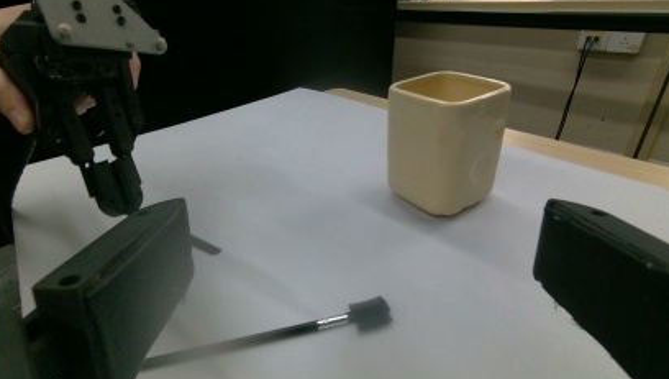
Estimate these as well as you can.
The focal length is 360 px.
<question>Which one is more in the foreground, point (99,168) or point (507,107)?</question>
<answer>point (99,168)</answer>
<question>Given point (312,302) and point (292,10), return the one closer to the camera.</question>
<answer>point (312,302)</answer>
<question>I'm trying to tell which is farther from the camera, point (661,95) or point (186,132).</question>
<answer>point (661,95)</answer>
<question>Work out how far point (346,20) is from the camera's viewpoint. Roughly is fine. Say it as you would aloud.</question>
<answer>one thousand one hundred eighty-three millimetres</answer>
<question>How far apart, point to point, are point (292,10) and point (312,302)? Roughly is fine. Say it as you would aloud.</question>
<answer>nine hundred sixty-four millimetres</answer>
